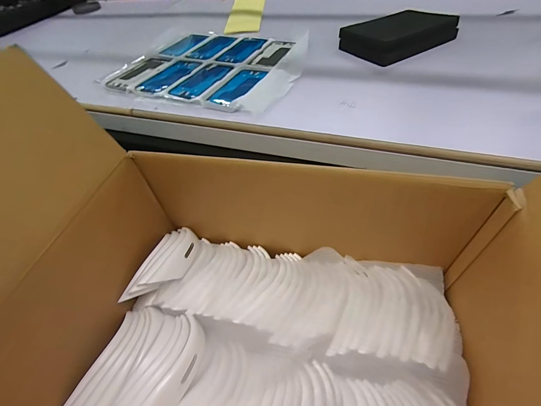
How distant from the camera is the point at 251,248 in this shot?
630mm

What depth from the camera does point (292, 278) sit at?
0.552 m

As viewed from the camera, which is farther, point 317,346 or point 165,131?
point 165,131

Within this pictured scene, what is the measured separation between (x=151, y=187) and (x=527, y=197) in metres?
0.613

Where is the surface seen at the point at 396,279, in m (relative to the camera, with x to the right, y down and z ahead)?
(0.245, 0.149, 0.537)

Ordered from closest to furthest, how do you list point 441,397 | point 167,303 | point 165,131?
point 441,397
point 167,303
point 165,131

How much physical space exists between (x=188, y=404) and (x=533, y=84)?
823 mm

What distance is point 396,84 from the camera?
64.8 cm

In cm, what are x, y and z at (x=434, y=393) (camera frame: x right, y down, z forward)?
(25.7, 29.9, 43.4)

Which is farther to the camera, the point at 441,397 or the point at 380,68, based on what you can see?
the point at 380,68

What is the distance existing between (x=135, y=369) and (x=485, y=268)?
1.821ft

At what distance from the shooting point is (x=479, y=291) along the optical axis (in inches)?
16.67

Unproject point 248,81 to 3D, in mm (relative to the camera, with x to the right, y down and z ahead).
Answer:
(-49, -270, 616)

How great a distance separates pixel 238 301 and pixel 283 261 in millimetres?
132

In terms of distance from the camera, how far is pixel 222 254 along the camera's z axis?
618 millimetres

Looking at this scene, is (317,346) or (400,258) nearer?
(317,346)

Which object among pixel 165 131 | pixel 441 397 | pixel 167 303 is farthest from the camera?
pixel 165 131

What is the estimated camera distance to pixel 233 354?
487 mm

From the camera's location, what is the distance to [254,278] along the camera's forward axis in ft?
1.841

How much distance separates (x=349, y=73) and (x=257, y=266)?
0.490 metres

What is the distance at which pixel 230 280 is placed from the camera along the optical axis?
560 millimetres

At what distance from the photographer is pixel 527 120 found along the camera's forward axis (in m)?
0.529

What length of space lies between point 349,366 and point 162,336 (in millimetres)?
315
